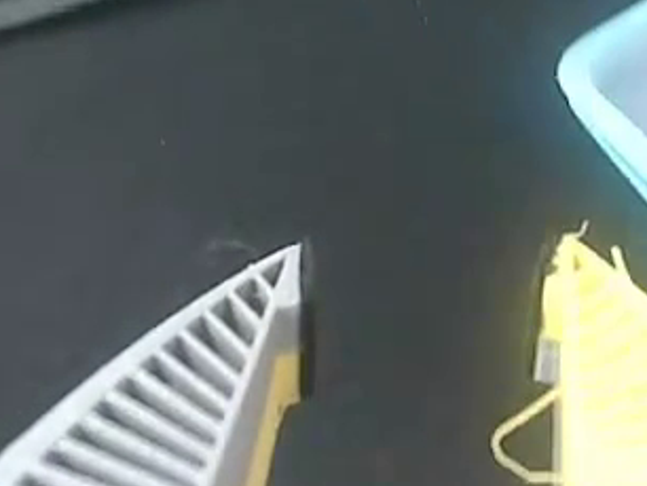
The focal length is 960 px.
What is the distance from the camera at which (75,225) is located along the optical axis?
460 millimetres

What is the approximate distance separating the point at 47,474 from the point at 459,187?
30.9 cm

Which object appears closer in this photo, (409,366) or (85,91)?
(409,366)

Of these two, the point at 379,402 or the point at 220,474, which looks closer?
the point at 220,474

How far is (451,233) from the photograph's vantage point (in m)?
0.37

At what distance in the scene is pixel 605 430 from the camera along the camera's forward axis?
0.311ft

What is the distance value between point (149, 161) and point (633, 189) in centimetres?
23.5

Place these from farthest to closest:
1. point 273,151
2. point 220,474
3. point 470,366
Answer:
1. point 273,151
2. point 470,366
3. point 220,474

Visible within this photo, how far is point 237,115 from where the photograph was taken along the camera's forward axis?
1.562 ft

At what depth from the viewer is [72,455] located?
0.311 ft

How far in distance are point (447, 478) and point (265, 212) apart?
15.7 centimetres

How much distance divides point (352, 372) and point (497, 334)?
53 mm

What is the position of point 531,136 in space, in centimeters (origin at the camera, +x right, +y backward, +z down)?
(8.6, -39.2, -4.4)

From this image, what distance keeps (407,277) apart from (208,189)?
122 millimetres

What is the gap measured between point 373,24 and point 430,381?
0.23 m

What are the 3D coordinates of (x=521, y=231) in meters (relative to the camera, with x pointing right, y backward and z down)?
(0.074, -0.360, -0.004)

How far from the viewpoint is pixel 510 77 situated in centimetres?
42.3

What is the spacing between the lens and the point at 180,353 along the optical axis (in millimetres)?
111

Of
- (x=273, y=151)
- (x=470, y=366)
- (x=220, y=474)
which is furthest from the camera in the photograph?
(x=273, y=151)

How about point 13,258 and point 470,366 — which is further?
point 13,258

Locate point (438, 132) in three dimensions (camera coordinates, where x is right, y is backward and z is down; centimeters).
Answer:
(5.0, -41.5, -4.8)

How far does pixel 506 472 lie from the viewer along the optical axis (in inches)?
11.74

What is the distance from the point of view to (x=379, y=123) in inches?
17.03
